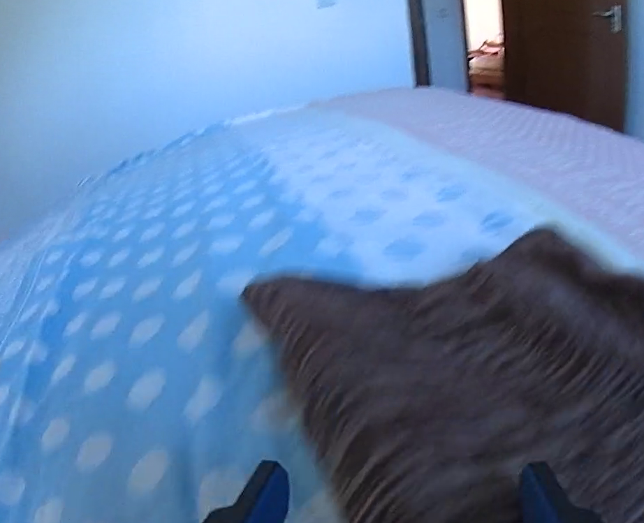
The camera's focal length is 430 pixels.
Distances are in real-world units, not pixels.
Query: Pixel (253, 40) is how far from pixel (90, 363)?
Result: roughly 1988 mm
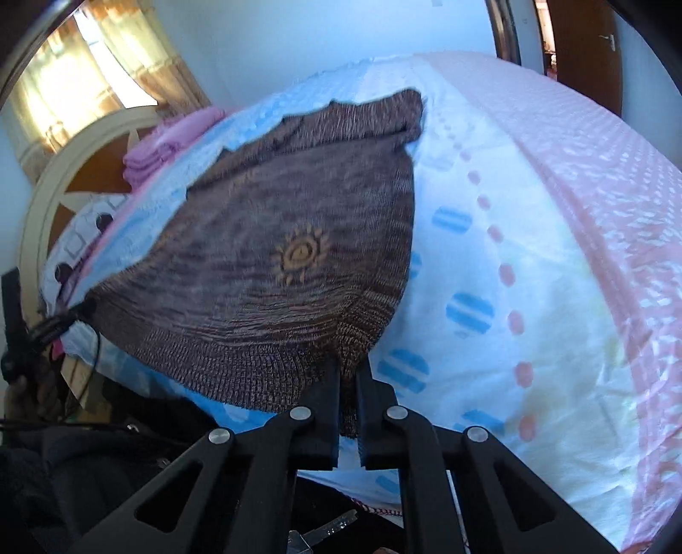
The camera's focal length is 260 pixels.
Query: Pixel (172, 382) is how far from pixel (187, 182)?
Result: roughly 499 mm
